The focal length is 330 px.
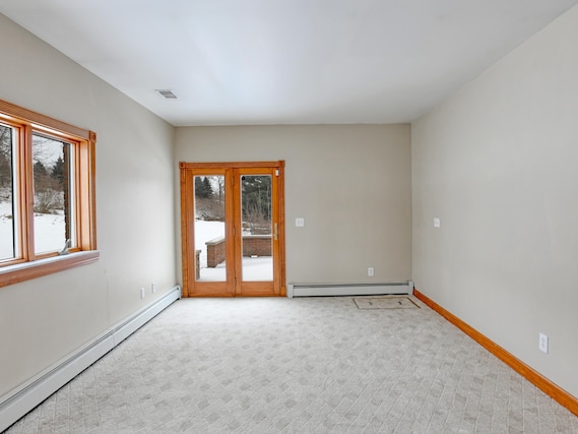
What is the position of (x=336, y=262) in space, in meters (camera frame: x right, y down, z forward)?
(0.75, 0.71, 5.06)

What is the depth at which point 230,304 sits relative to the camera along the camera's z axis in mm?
4773

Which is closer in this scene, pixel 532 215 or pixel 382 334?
pixel 532 215

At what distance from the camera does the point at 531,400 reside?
225 cm

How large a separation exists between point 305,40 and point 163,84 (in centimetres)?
169

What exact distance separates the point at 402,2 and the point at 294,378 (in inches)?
110

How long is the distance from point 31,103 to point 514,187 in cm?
383

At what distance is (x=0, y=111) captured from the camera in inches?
85.9

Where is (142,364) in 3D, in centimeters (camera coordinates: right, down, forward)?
(-131, 132, 299)

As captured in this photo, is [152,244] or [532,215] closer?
[532,215]

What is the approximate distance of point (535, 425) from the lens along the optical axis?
200 centimetres

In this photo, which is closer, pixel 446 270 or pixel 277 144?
pixel 446 270

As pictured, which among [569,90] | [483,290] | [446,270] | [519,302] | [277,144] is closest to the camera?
[569,90]

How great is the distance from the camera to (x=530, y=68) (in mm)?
2475

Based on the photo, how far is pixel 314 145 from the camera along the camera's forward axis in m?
5.03

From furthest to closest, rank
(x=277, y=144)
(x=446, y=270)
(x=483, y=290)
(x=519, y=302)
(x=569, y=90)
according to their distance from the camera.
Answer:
(x=277, y=144), (x=446, y=270), (x=483, y=290), (x=519, y=302), (x=569, y=90)

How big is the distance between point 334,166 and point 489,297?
2774mm

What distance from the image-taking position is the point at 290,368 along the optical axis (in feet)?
9.27

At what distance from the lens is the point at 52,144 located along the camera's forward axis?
285cm

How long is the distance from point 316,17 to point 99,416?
3.05 metres

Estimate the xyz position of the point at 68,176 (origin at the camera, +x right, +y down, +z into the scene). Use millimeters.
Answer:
(-1996, -369, 3050)

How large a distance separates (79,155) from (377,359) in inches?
131

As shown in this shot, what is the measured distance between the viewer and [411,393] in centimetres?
239
